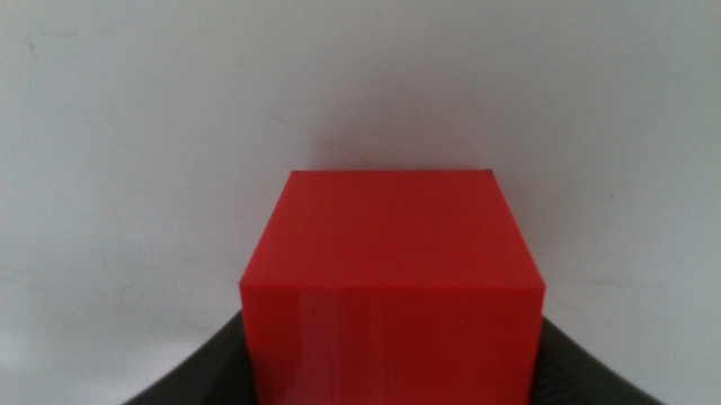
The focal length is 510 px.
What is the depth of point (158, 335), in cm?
17.0
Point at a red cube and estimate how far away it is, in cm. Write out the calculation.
Position in the image: (391, 282)
Edge pixels: (240, 288), (543, 288)
Apparent span = 543 − 240 = 303 px
Real span ≈ 5.1 cm
Distance from the camera = focal length × real span ÷ apparent span = 510 × 5.1 ÷ 303 = 8.6 cm
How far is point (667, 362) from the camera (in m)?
0.15
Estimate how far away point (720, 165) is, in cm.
13.0
